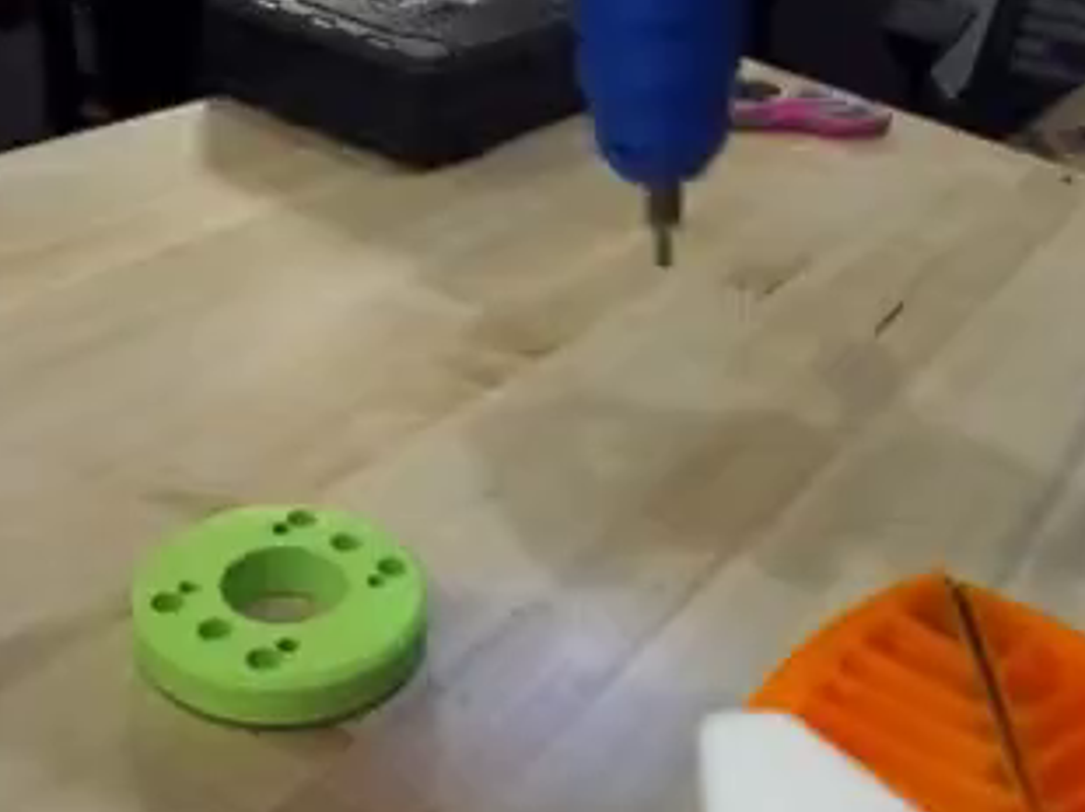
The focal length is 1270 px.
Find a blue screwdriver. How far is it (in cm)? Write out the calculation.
Pixel: (687, 50)
Edge pixels: (589, 98), (729, 98)
Size in the image = 729 − 589 = 140 px
True size ≈ 3.8 cm
Depth = focal length × true size ÷ size in the image = 1270 × 3.8 ÷ 140 = 34.5 cm
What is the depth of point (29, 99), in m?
2.836
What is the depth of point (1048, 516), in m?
0.540
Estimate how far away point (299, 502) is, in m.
0.464
